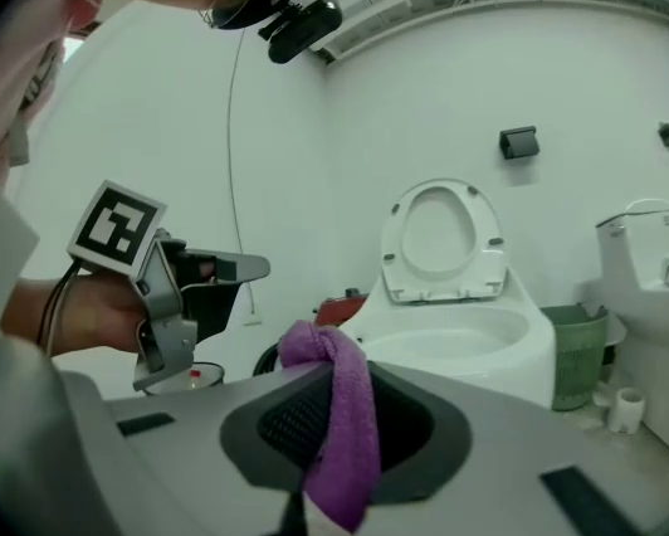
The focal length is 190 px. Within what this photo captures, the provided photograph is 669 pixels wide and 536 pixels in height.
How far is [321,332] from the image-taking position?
0.111m

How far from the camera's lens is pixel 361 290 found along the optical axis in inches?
43.08

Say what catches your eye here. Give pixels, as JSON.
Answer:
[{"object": "cloth", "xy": [340, 432]}]

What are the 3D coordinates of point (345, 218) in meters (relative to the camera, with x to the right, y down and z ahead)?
(0.067, -0.317, 1.186)

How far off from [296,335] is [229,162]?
0.868 m

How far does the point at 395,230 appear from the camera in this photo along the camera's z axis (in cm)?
61.4

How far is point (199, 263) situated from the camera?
157 mm

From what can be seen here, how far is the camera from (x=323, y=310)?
759 millimetres

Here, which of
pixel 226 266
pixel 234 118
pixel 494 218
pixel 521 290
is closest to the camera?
pixel 226 266

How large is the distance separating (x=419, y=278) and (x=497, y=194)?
2.096 feet

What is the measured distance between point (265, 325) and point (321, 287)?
39.7 cm

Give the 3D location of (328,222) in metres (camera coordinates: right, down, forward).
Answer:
(-0.037, -0.293, 1.194)

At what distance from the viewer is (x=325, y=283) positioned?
1111 millimetres

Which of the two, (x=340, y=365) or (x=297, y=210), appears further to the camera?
(x=297, y=210)

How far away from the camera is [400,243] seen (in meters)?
0.586

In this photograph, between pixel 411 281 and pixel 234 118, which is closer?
pixel 411 281

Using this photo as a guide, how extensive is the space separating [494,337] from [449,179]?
1.665 feet

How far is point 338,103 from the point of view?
1.274m
